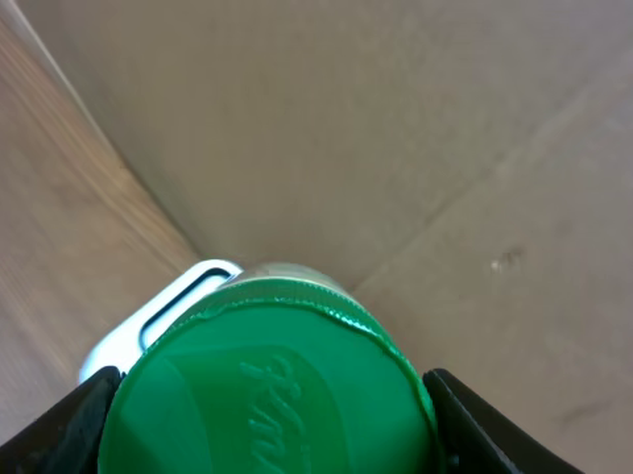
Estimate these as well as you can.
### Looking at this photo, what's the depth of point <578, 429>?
27.7 cm

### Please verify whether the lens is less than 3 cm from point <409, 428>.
No

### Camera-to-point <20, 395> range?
28.2 cm

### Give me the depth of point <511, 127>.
23.4 cm

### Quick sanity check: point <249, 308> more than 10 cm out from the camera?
No

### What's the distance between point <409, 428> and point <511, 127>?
19.9 cm

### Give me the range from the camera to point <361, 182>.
30.3 cm

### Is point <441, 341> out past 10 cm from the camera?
Yes

